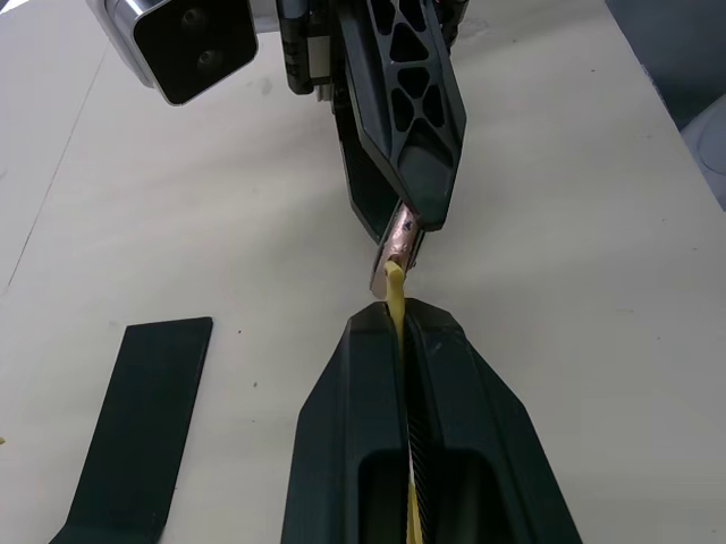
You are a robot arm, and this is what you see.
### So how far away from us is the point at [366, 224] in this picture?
16.3 centimeters

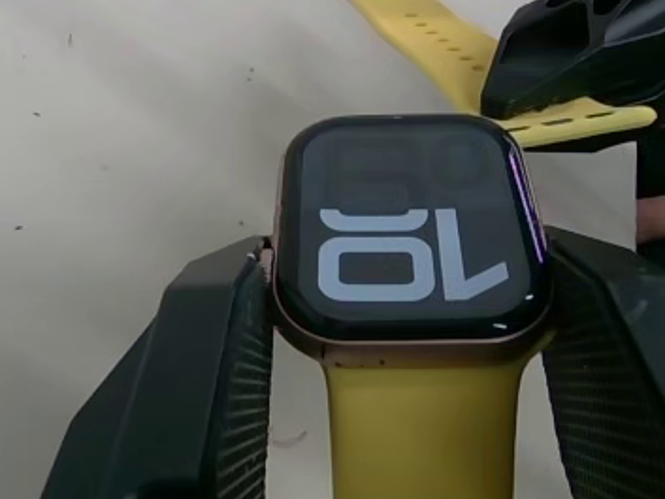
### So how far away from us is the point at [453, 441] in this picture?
8.8 centimeters

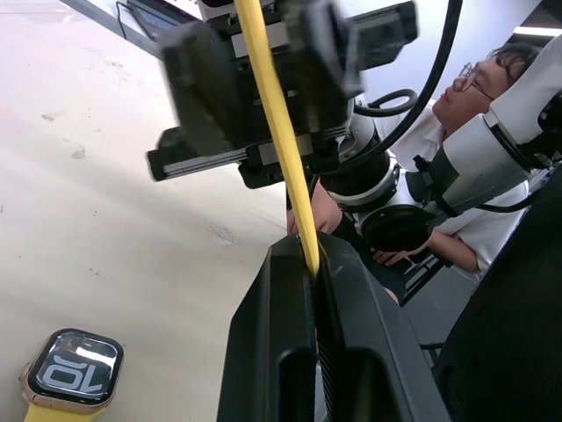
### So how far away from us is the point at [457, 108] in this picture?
90.9 centimeters

